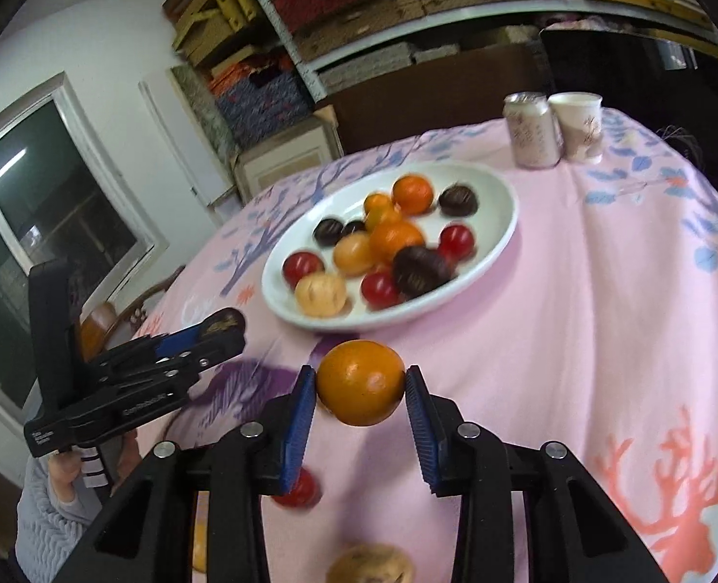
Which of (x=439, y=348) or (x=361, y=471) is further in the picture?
(x=439, y=348)

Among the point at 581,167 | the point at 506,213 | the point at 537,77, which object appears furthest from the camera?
the point at 537,77

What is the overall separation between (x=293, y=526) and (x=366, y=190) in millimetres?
361

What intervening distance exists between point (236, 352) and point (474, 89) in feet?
3.591

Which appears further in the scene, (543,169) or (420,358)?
(543,169)

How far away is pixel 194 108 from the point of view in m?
1.185

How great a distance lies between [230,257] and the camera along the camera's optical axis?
476 mm

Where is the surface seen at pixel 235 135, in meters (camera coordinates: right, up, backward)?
(-0.686, 0.872, -1.405)

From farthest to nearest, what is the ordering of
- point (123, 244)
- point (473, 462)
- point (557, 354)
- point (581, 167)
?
point (123, 244) > point (581, 167) > point (557, 354) > point (473, 462)

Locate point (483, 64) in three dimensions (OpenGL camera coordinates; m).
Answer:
(0.422, 0.783, -0.741)

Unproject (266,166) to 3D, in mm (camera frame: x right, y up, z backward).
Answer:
(-447, 607, -1316)

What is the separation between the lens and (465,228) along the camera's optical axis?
0.219 meters

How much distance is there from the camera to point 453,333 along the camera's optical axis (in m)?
0.195

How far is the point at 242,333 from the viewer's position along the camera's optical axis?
0.704ft

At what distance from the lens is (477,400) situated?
15.3 cm

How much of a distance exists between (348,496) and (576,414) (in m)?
0.133

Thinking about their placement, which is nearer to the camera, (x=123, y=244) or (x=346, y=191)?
(x=346, y=191)

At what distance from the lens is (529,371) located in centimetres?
15.0

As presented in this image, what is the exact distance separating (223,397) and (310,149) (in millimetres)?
1178

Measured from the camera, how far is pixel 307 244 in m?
0.347

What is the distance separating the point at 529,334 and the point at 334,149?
3.818 feet

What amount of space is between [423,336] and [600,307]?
0.128 m

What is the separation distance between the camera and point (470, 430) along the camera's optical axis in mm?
73
